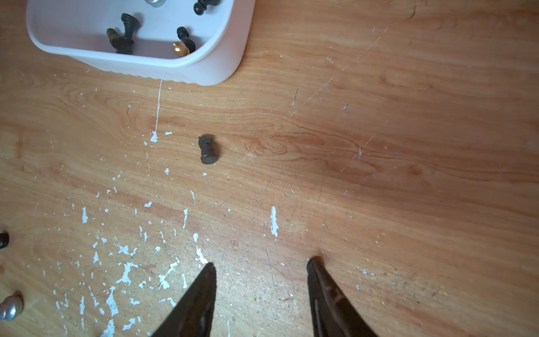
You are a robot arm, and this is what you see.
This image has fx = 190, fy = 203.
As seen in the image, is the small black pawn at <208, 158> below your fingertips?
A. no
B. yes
A. no
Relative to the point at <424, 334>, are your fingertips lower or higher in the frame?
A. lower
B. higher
B. higher
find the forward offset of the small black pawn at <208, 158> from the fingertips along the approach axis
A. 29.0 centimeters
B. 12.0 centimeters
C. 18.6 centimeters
B. 12.0 centimeters
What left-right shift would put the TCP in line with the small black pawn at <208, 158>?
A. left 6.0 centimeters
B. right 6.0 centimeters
A. left 6.0 centimeters
